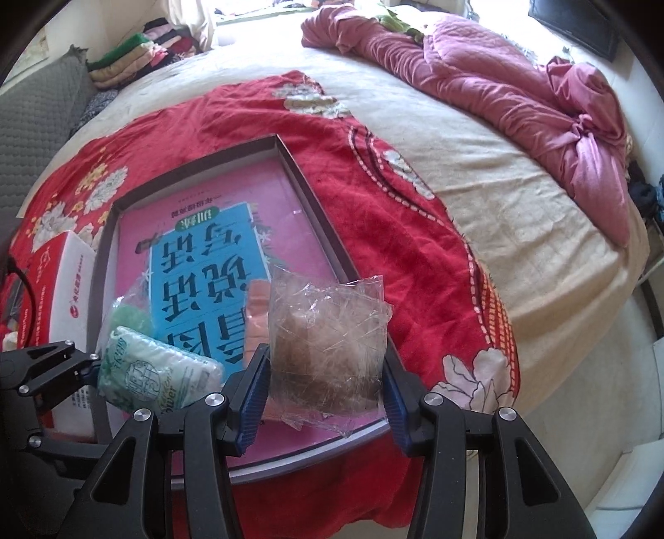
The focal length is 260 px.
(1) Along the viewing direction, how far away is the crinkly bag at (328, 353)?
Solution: 3.4 in.
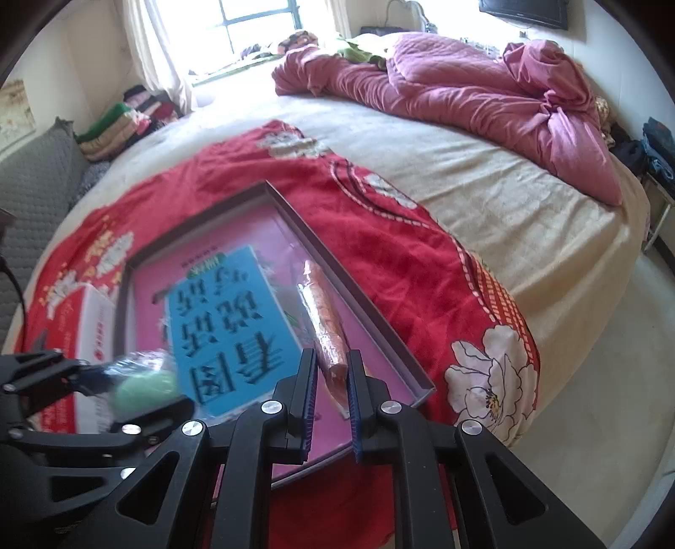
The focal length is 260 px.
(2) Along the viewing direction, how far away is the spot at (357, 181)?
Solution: 11.6 in.
